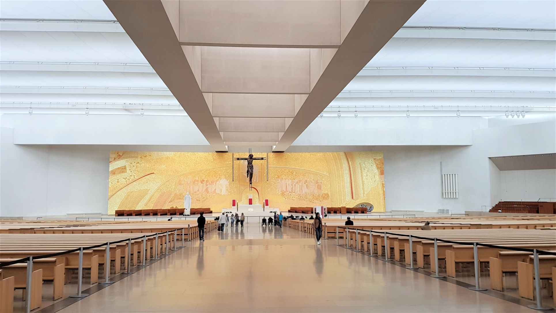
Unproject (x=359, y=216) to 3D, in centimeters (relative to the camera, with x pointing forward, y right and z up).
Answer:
(3091, 632, -464)

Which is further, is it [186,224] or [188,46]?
[186,224]

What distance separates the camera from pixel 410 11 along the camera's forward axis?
6816mm

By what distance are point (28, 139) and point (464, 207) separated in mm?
32714

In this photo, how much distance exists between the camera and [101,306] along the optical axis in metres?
5.09

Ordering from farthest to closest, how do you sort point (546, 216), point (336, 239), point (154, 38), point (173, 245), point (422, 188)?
point (422, 188) > point (546, 216) > point (336, 239) > point (173, 245) > point (154, 38)

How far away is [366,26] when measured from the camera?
734cm

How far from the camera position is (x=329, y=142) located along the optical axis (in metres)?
30.7

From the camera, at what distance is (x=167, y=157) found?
3309cm

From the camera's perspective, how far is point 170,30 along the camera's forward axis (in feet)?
24.2

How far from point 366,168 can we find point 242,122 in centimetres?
1761

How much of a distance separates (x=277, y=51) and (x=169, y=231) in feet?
20.3

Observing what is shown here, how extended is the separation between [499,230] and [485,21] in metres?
7.55

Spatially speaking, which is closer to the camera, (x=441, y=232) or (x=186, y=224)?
(x=441, y=232)

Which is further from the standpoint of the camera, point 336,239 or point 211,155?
point 211,155

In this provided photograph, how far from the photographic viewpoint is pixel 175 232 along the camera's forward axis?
12336mm

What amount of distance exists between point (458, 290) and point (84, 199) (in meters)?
31.5

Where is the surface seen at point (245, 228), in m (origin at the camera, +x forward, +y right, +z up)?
(22.81, -1.84, -4.10)

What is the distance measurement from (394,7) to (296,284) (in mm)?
4823

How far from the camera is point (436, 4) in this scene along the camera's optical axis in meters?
12.6

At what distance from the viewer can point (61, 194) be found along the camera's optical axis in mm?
30562

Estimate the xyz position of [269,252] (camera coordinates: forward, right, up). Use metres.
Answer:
(10.80, -0.24, -2.61)

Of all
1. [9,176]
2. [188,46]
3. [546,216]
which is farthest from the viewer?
[9,176]
